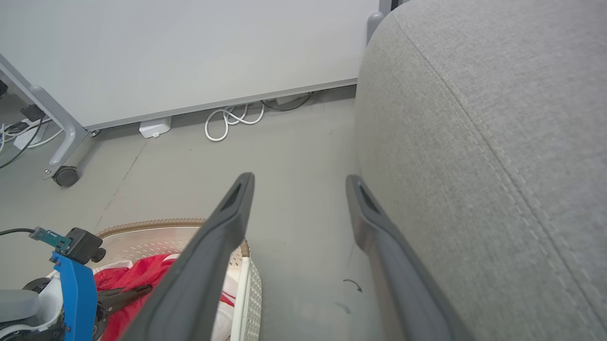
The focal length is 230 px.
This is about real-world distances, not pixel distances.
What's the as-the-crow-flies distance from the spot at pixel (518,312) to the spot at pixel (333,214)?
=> 394 mm.
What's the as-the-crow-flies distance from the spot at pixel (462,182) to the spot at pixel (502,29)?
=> 141 mm.
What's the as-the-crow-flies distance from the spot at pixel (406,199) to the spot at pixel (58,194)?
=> 944 mm.
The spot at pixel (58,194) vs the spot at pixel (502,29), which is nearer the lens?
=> The spot at pixel (502,29).
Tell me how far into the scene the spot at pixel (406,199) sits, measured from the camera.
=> 191 mm.
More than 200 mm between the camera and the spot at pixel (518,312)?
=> No.
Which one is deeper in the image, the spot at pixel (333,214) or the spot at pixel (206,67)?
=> The spot at pixel (206,67).
